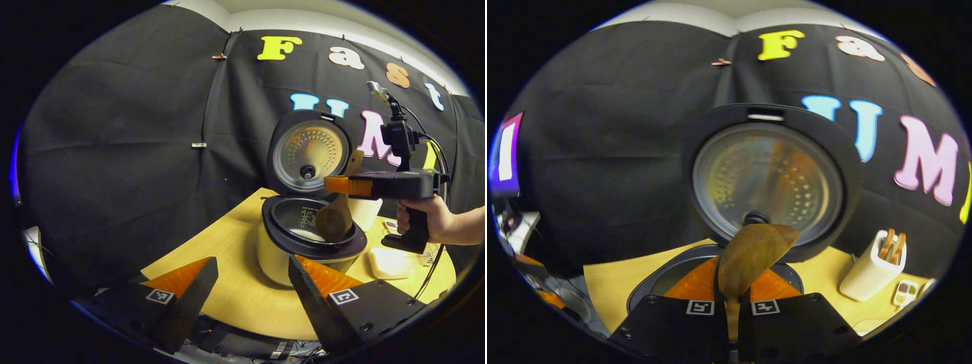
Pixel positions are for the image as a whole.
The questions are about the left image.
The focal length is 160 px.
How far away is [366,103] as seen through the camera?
0.587m

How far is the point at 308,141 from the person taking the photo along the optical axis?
0.354 meters

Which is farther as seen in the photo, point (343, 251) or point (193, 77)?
point (193, 77)

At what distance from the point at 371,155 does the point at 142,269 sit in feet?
3.493

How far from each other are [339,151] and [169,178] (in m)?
0.756

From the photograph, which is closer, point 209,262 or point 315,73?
point 209,262

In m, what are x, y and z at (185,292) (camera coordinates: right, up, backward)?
(-0.039, -0.081, -0.078)

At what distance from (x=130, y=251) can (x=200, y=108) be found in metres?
0.946

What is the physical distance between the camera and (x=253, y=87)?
0.804m

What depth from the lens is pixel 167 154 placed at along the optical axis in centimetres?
72.9

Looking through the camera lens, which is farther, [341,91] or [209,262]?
[341,91]

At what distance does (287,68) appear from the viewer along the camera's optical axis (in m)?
0.704

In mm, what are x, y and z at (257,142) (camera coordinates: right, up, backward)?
(81, 253, -877)

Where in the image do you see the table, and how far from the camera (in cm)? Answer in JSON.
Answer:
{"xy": [239, 294], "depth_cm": 25.4}

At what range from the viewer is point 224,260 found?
13.94 inches

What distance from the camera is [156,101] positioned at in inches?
22.28

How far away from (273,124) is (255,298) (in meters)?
0.868

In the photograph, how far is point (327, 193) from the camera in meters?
0.412
